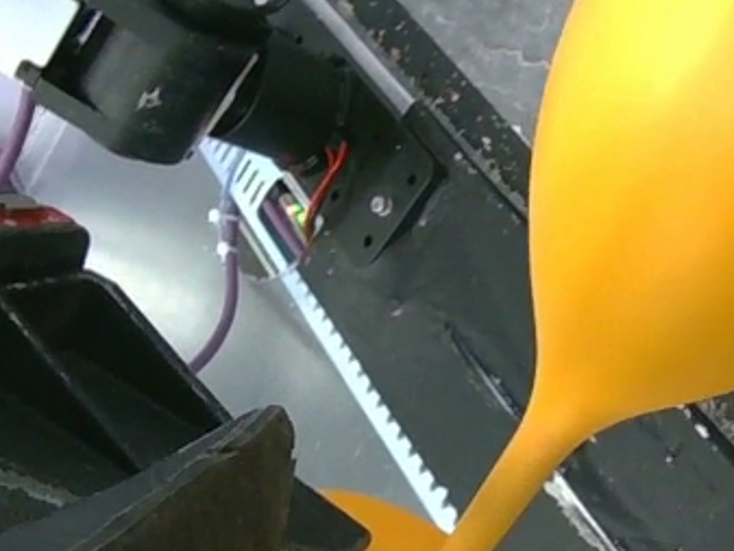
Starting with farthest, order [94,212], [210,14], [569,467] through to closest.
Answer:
[94,212]
[210,14]
[569,467]

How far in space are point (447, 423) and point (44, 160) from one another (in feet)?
1.59

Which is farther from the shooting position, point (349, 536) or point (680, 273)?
point (349, 536)

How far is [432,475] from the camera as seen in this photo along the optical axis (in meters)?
0.44

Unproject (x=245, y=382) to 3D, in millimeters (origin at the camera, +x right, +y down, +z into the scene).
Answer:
(-66, 62, 559)

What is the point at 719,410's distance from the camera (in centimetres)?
34.5

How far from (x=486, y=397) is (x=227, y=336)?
0.20m

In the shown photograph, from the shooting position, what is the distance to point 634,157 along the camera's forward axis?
130 mm

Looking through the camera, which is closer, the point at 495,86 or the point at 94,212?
the point at 495,86

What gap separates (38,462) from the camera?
169 millimetres

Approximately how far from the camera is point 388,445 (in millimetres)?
465

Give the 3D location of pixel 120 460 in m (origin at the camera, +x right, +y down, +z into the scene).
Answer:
(-0.042, 0.033, 0.175)

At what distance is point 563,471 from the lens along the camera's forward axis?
0.39 m

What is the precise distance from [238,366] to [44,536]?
0.47 meters

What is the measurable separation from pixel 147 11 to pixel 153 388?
27.1cm

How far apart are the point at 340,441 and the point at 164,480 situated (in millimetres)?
381

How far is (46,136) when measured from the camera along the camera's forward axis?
0.80 meters

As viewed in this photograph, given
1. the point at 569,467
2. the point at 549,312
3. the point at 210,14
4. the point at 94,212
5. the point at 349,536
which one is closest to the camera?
the point at 549,312

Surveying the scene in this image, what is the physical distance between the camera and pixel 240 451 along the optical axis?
0.426ft

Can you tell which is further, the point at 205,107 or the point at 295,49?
the point at 295,49

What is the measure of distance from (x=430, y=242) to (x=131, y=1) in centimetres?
16.7

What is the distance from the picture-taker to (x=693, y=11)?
0.398 ft

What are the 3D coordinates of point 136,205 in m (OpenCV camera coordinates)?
(-0.151, -0.046, 0.684)
